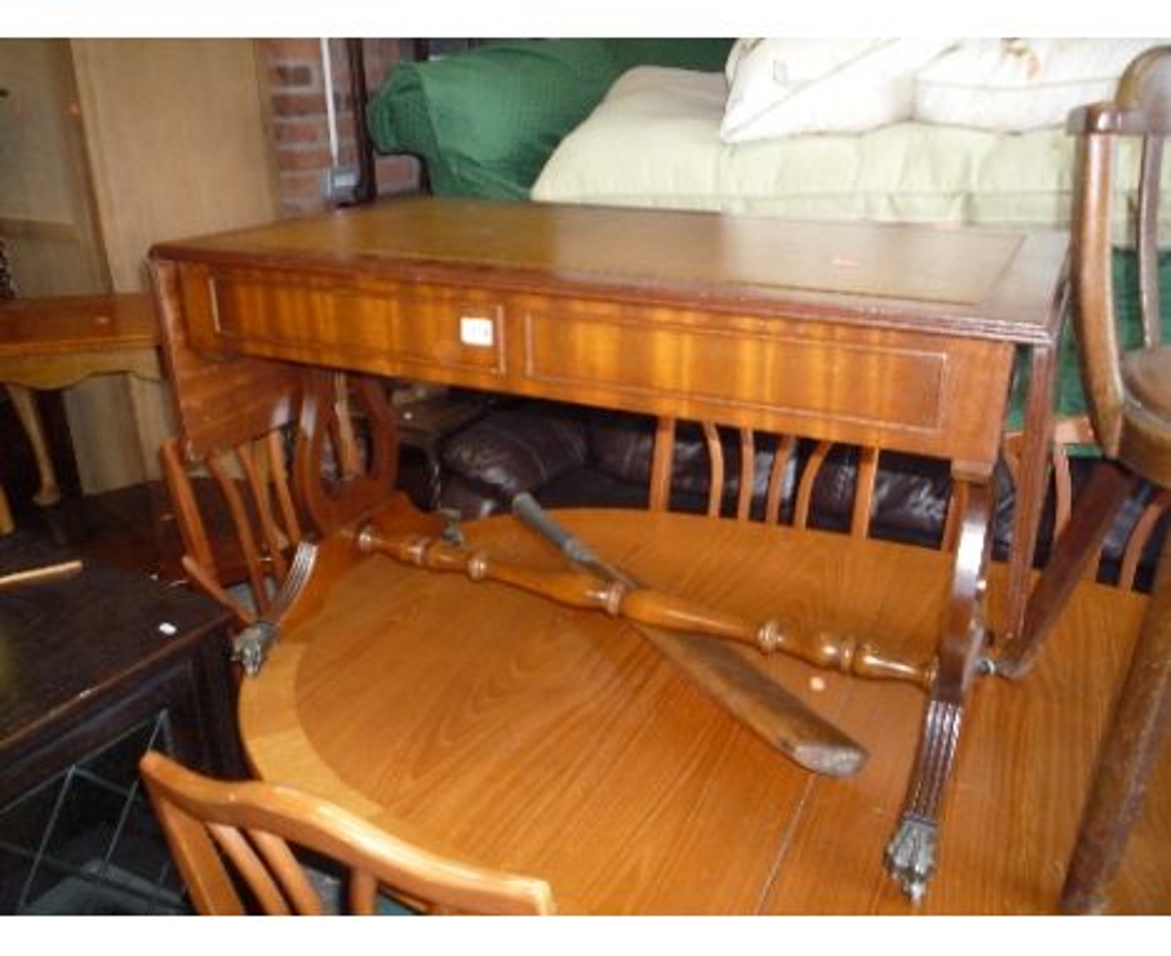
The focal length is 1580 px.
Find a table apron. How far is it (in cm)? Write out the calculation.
Position in the image: (624, 354)
Edges: (181, 294), (1007, 399)
Size in the image = √((1007 − 181)² + (399 − 294)²) = 833 px
Real size ≈ 80.2 cm
Depth = focal length × real size ÷ size in the image = 1580 × 80.2 ÷ 833 = 152.1 cm
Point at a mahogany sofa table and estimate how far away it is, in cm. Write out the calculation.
Position in the image: (679, 349)
Edges: (153, 251), (1047, 439)
Size in the image = √((1047 − 153)² + (439 − 251)²) = 914 px
Real size ≈ 89.6 cm
Depth = focal length × real size ÷ size in the image = 1580 × 89.6 ÷ 914 = 154.9 cm
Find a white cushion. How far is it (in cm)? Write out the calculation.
Position in the image: (821, 86)
Edges: (729, 98), (954, 41)
Size in the image = √((954 − 729)² + (98 − 41)²) = 232 px
Real size ≈ 31.9 cm
Depth = focal length × real size ÷ size in the image = 1580 × 31.9 ÷ 232 = 217.2 cm
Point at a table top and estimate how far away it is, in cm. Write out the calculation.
Position in the image: (679, 259)
Edges: (153, 251), (1054, 281)
Size in the image = √((1054 − 153)² + (281 − 251)²) = 901 px
Real size ≈ 92.9 cm
Depth = focal length × real size ÷ size in the image = 1580 × 92.9 ÷ 901 = 162.9 cm
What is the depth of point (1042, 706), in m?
1.545
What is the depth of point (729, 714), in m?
1.541
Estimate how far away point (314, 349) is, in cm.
172.7
